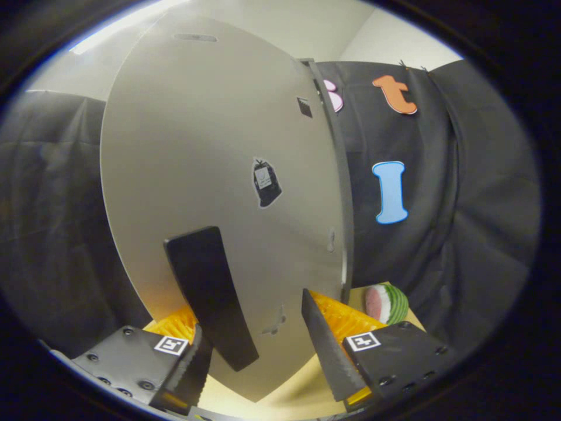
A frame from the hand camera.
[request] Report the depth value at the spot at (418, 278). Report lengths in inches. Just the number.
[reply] 30.8
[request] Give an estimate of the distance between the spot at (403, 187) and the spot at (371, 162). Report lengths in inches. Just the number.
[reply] 7.6
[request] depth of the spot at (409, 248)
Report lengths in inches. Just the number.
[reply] 30.1
